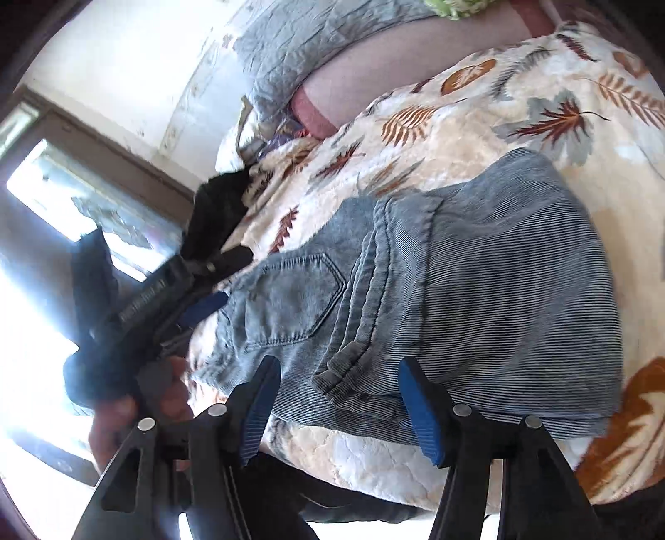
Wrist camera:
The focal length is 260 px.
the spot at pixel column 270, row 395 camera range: 0.098 m.
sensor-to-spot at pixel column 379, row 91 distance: 0.485 m.
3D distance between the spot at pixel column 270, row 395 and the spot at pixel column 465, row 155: 0.276 m.
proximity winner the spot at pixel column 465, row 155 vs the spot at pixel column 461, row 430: The spot at pixel column 461, row 430.
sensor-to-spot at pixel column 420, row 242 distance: 0.169 m.
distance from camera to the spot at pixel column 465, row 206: 0.161 m.
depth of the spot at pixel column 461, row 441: 0.059 m.
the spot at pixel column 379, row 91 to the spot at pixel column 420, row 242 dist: 0.567 m.
